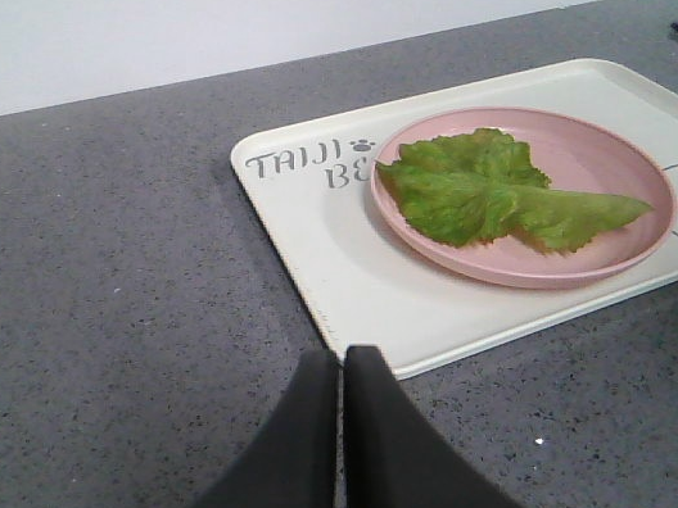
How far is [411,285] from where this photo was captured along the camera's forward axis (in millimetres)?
388

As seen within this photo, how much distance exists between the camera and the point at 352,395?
0.101 m

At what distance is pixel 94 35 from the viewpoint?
56.8 cm

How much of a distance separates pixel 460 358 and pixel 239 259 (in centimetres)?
16.0

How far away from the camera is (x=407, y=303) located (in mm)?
376

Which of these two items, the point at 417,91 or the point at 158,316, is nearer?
the point at 158,316

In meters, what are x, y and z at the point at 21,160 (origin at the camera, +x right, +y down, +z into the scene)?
(-0.266, -0.078, 0.530)

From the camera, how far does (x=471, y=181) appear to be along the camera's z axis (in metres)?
0.424

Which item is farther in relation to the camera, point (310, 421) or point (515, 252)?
point (515, 252)

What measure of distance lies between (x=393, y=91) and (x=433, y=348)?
32.3cm

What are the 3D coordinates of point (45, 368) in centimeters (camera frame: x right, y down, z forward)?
(-16.1, 6.3, 35.3)

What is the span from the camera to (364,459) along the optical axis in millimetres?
92

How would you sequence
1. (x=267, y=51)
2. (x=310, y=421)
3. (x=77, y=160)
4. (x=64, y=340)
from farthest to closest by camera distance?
(x=267, y=51), (x=77, y=160), (x=64, y=340), (x=310, y=421)

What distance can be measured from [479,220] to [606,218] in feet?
0.247

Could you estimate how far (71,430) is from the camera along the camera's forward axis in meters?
0.322

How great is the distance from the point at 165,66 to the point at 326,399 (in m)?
0.576

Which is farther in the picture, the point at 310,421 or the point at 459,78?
the point at 459,78

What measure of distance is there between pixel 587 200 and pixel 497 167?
0.068m

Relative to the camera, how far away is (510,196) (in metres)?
0.406

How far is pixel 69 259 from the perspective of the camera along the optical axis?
426 millimetres

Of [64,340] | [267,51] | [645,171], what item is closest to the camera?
[64,340]

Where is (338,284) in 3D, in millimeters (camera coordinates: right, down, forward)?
(0, 18, 392)

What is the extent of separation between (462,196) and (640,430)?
172mm
